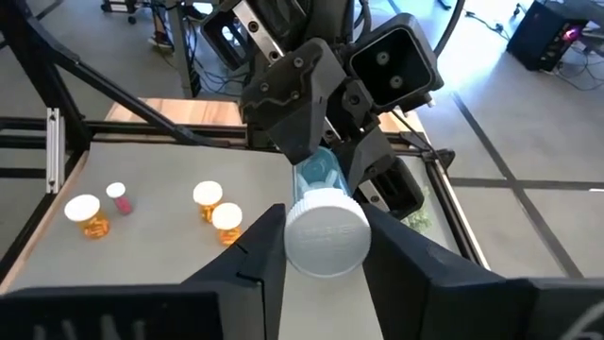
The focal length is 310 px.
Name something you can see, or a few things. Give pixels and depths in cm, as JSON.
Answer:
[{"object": "white cap", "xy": [326, 240], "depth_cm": 8.9}]

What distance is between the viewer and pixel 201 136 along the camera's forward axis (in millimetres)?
649

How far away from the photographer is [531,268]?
1.468 m

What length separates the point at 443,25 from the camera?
11.140 ft

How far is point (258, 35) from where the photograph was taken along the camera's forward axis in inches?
7.07

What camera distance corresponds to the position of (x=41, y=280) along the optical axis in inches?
17.69

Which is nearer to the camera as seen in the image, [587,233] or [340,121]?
[340,121]

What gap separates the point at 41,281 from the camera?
0.448m

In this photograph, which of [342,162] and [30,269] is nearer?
[342,162]

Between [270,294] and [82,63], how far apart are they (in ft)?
1.979

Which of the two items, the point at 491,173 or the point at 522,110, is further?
the point at 522,110

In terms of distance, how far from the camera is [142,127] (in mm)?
658

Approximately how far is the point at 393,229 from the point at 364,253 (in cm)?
1.4

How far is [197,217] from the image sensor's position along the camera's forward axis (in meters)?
0.546

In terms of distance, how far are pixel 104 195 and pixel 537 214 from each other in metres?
2.054

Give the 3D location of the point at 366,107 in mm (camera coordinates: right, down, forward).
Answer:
(45, -41, 206)

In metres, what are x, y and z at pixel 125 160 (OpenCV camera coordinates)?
(-0.358, -0.016, 0.622)

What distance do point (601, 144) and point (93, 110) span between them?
9.984ft
